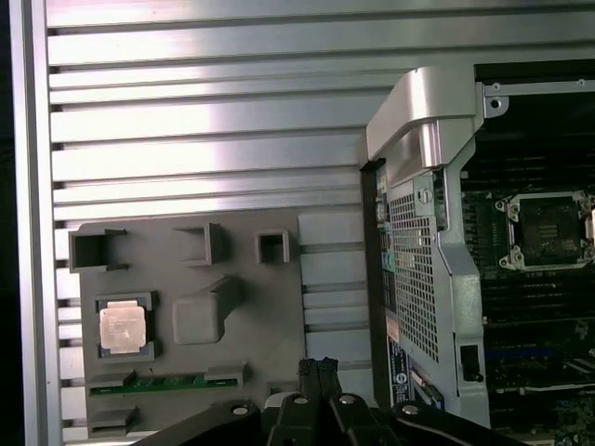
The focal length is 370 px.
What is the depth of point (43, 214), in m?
0.370
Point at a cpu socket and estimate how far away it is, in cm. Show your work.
Location: (550, 225)
Opposite edges: (544, 193), (548, 269)
Span in the image = √((548 - 544)² + (269 - 193)²) = 76 px
Real span ≈ 7.4 cm
Depth = focal length × real span / span in the image = 370 × 7.4 / 76 = 36.0 cm
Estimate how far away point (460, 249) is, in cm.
21.5
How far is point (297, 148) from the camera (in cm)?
37.5
